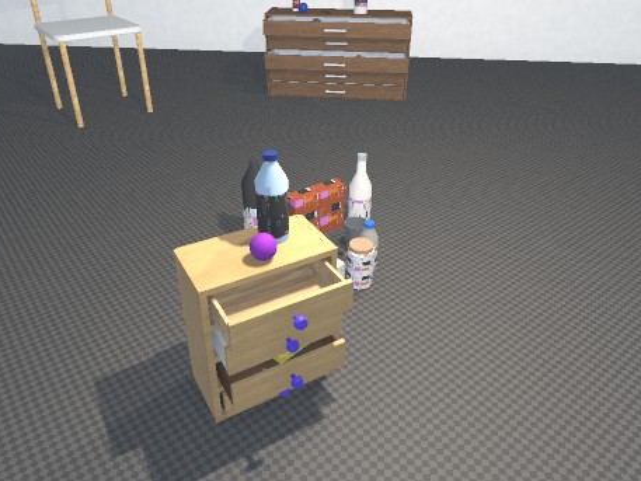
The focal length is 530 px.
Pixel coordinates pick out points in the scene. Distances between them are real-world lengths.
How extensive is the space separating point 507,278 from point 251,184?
2.779 ft

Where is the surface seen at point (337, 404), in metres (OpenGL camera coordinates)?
(0.038, -0.377, -1.235)

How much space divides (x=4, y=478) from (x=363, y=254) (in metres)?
0.980

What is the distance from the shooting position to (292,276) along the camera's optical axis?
117.5cm

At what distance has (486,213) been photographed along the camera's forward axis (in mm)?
1981

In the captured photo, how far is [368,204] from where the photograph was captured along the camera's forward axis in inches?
69.46

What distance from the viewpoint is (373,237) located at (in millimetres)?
1598

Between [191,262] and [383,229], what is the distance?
3.119ft

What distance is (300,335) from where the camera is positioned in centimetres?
110.2

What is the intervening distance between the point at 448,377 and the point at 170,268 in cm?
90.3

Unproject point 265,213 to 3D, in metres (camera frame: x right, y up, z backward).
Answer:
(-0.114, 0.056, -1.090)

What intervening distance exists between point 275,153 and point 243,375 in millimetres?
490

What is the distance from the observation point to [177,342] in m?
1.397

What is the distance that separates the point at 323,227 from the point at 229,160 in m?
0.753

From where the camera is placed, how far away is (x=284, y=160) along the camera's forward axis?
93.50 inches

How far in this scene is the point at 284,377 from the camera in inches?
43.83

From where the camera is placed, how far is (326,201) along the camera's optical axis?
178.6 centimetres

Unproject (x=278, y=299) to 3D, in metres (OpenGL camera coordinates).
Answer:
(-0.088, -0.123, -1.109)
